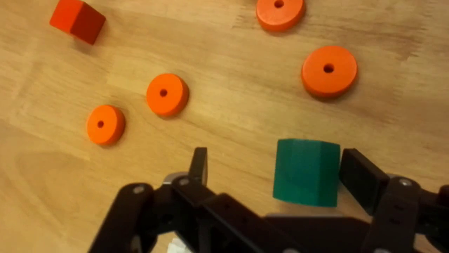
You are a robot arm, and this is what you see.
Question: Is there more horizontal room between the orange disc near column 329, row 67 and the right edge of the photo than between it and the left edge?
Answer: no

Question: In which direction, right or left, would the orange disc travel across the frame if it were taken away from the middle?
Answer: right

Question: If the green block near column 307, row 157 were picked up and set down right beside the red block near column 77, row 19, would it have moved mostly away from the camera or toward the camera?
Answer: away from the camera

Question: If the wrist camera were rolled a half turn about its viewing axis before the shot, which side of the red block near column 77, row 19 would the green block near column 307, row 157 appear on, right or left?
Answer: left

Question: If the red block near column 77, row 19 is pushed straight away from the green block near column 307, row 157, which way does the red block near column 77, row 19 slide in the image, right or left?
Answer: left

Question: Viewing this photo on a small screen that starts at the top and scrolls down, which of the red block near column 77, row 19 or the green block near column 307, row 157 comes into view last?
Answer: the green block

